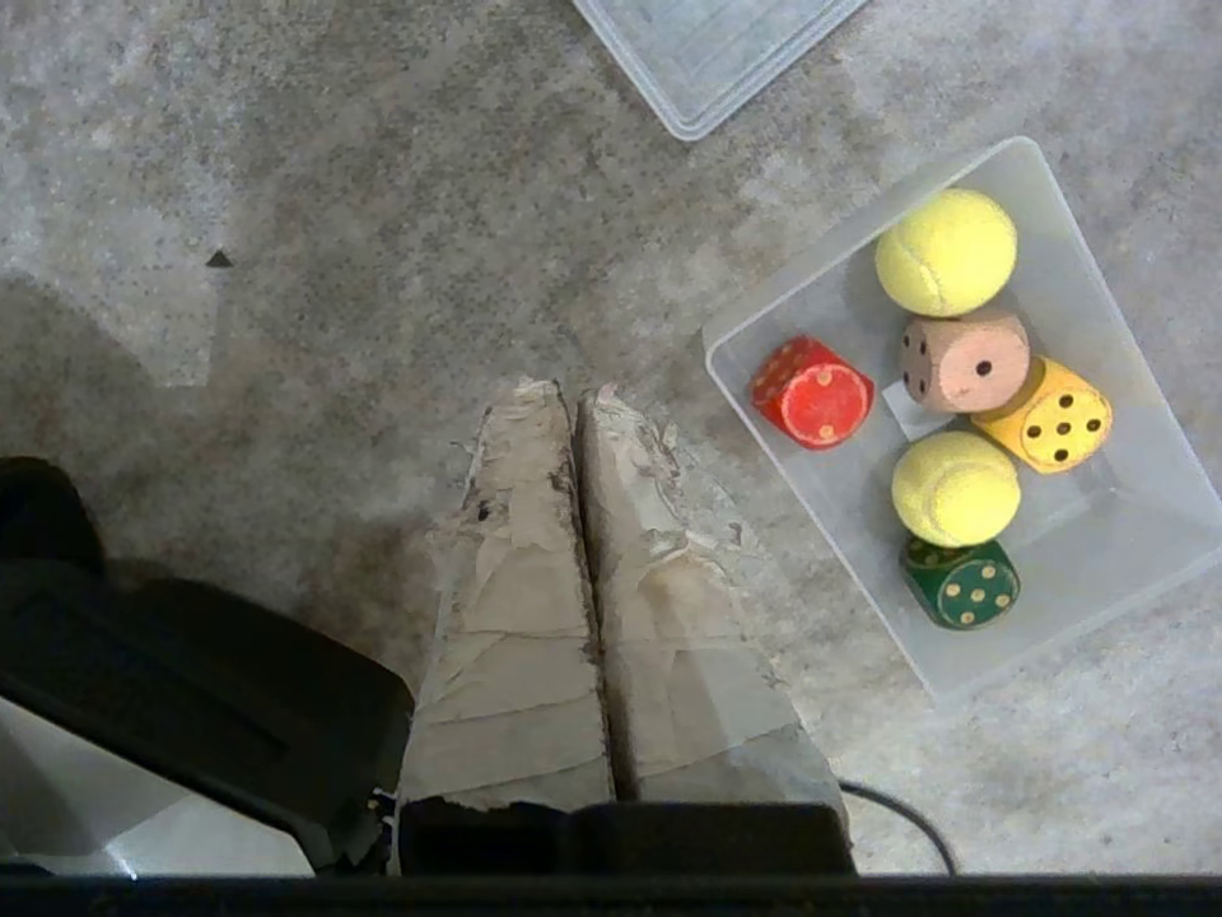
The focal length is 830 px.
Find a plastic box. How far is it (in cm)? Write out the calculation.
Pixel: (1122, 535)
Edge pixels: (850, 216), (1072, 638)
Size in pixels = √((1072 − 850)² + (638 − 216)²) = 477 px
True size ≈ 26.6 cm
Distance from the camera = focal length × true size / size in pixels = 830 × 26.6 / 477 = 46.3 cm
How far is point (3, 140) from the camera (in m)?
0.457
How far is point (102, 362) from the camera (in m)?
0.500
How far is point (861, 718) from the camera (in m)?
0.569
